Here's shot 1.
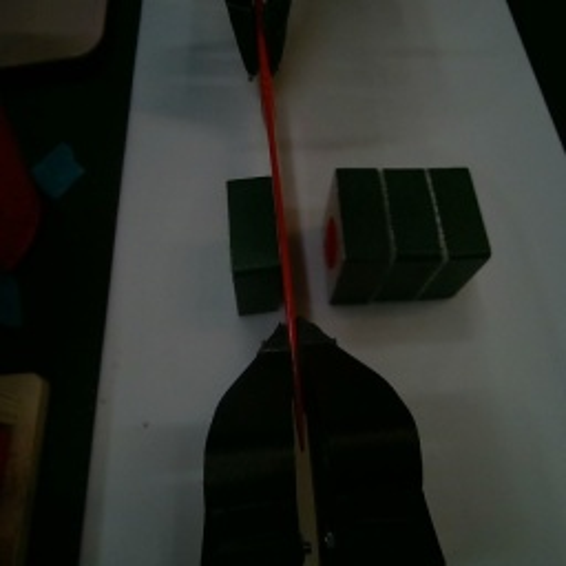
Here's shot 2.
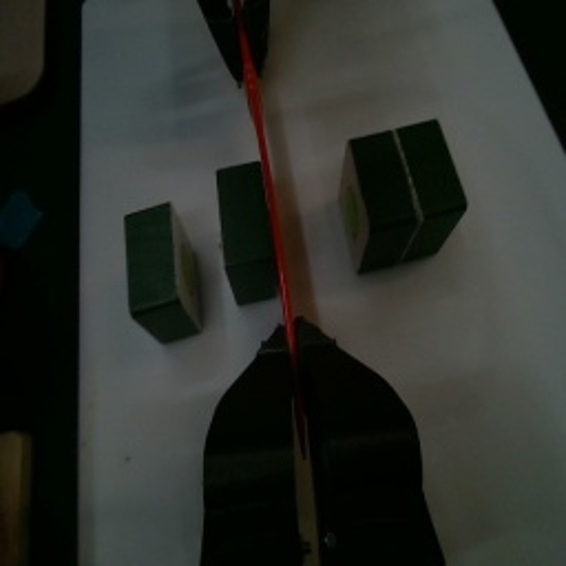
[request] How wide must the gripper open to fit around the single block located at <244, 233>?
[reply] Approx. 20 mm
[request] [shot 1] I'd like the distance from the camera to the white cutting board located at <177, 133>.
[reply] Approx. 214 mm
